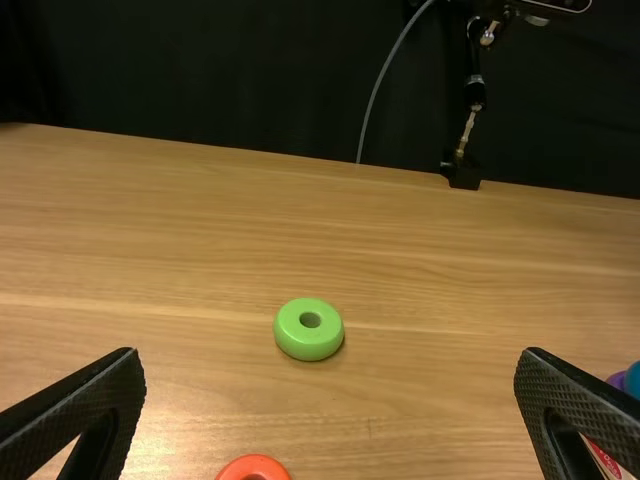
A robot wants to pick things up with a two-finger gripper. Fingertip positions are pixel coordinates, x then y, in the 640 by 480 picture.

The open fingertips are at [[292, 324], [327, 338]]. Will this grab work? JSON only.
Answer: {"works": false, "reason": "too_narrow"}

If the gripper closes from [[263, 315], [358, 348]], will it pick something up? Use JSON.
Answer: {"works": true}

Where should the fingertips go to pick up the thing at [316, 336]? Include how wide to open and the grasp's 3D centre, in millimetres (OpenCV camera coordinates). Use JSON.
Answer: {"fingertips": [[259, 326], [355, 344]], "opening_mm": 74, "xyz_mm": [-12, 74, 296]}

